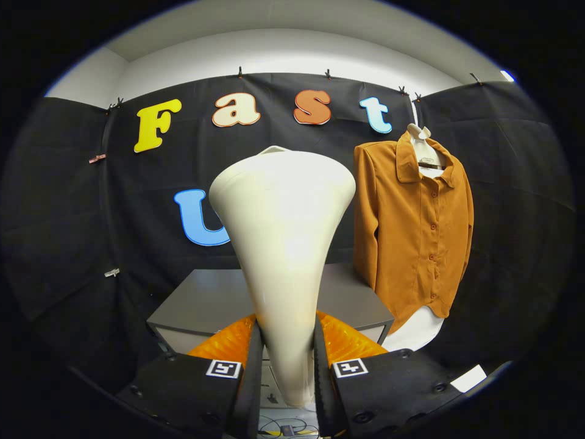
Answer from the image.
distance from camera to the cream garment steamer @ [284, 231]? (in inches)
About 4.1 inches.

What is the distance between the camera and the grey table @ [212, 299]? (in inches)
Maybe 19.3 inches.

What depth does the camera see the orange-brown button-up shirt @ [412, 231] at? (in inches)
Approximately 18.6 inches.

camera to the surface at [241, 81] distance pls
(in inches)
It's about 29.3 inches away.

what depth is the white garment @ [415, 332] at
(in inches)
Around 20.3 inches.

